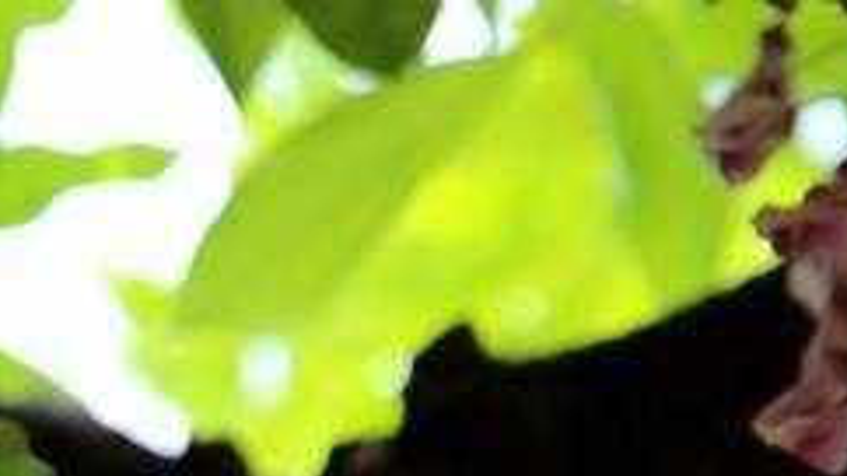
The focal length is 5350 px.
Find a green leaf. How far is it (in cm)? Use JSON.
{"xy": [8, 180], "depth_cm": 75.7}
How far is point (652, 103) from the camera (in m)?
0.840
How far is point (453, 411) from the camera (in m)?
0.747
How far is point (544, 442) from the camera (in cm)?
73.8
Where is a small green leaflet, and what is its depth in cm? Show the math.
Location: (330, 197)
Opposite edges: (183, 323), (502, 61)
Apparent size = sqrt((502 - 183)^2 + (323 - 61)^2) = 413 px
True size: about 6.1 cm
Depth = focal length * true size / apparent size = 5350 * 6.1 / 413 = 79.0 cm
